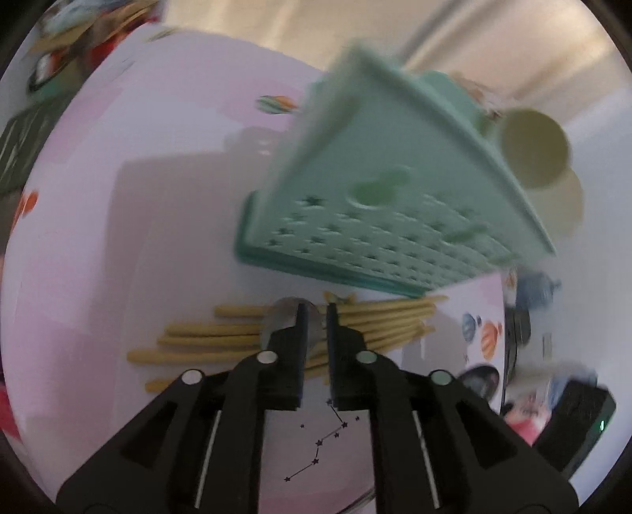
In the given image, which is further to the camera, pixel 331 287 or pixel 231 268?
pixel 331 287

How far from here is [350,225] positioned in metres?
0.113

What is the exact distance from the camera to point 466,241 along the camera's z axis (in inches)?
4.24

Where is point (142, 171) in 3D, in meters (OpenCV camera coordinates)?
(-0.121, -0.055, 0.130)

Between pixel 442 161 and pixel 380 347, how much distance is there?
154 millimetres

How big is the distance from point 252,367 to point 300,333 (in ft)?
0.096

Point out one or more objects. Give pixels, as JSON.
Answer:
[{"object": "metal spoon", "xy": [290, 322]}]

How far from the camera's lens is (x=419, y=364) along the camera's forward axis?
0.196 metres

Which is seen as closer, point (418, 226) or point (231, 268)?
point (418, 226)

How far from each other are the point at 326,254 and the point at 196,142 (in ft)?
0.429

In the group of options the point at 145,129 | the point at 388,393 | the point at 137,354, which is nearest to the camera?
the point at 388,393

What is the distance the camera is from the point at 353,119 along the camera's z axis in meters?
0.062

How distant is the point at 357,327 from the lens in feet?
0.575

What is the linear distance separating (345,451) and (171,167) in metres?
0.243

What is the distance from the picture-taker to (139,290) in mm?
112

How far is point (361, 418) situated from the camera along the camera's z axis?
15.2 cm

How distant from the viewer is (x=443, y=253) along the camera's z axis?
0.124 meters

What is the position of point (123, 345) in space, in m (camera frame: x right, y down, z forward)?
(-0.109, 0.053, 0.097)
